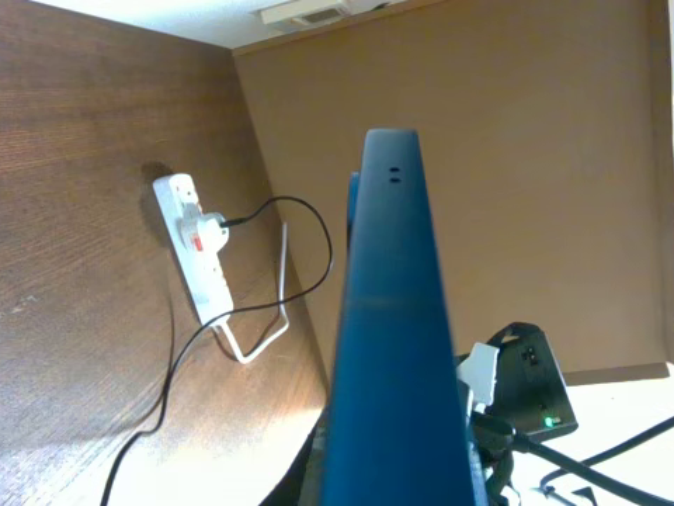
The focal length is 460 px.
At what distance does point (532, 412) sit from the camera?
256 mm

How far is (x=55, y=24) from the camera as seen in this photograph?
488 mm

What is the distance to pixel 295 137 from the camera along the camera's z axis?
3.117 feet

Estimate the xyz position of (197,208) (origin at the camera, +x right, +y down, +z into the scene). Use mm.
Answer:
(-185, -59, 631)

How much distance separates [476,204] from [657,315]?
1.476ft

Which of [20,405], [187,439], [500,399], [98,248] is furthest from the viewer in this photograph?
[187,439]

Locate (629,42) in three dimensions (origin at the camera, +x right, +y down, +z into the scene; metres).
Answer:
(0.518, -0.372, 0.753)

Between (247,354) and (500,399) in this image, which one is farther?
(247,354)

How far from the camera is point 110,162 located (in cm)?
52.6

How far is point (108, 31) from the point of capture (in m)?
0.566

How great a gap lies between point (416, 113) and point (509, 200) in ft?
0.828

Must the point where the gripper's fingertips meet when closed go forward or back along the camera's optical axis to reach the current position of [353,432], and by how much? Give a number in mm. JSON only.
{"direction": "back", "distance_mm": 35}

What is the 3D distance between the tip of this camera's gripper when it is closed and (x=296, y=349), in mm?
894

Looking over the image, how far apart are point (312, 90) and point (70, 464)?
0.734 meters

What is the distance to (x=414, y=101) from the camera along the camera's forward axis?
87.0 cm

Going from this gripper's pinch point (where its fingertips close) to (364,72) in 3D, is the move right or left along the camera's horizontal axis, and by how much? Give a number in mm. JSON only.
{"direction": "right", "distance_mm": 46}

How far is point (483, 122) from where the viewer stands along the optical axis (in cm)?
85.2

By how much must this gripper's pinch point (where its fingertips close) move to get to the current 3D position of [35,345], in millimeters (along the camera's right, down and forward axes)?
(-256, 42, 304)

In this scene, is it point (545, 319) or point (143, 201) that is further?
point (545, 319)

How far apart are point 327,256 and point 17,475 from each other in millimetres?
707

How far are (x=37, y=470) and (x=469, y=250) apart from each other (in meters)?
0.777

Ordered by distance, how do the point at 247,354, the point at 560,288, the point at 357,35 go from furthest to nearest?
the point at 560,288 > the point at 357,35 > the point at 247,354

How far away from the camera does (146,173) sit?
0.585 metres

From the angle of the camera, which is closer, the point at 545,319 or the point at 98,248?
the point at 98,248

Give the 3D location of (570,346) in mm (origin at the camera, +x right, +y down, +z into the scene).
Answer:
(514, 205, 953)

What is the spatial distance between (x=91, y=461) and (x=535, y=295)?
0.822 metres

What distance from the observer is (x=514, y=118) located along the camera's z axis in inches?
32.93
